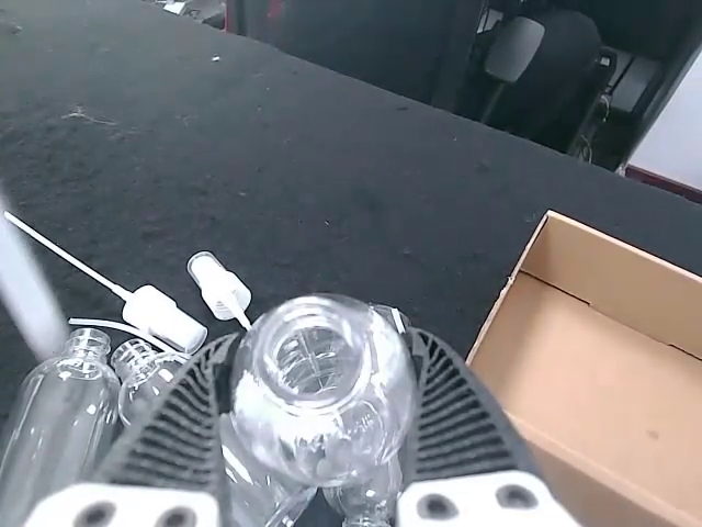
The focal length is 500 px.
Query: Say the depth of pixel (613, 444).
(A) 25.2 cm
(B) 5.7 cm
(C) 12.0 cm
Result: (A)
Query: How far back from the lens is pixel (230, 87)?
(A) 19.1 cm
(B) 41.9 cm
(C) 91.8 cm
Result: (B)
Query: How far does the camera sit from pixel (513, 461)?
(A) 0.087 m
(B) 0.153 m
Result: (A)
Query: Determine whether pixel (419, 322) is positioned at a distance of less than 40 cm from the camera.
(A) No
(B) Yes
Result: (B)
